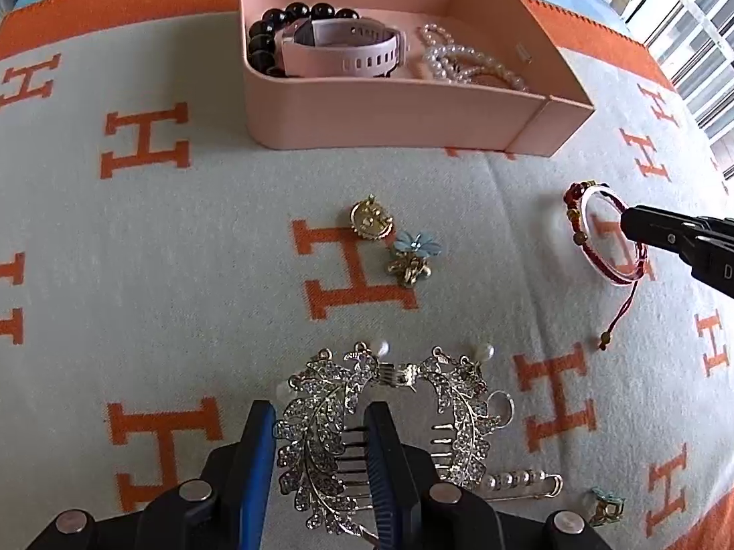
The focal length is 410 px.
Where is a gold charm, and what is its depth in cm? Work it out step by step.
Pixel: (369, 219)
Edges: (356, 204), (384, 237)
Apparent size = √((384 - 356)² + (237 - 204)²) = 43 px
Real size ≈ 1.9 cm
Depth = focal length × real size / apparent size = 410 × 1.9 / 43 = 18.1 cm
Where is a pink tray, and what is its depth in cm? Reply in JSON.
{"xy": [414, 110], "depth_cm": 16.4}
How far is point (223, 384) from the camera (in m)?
0.15
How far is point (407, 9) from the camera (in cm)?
22.2
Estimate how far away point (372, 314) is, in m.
0.17
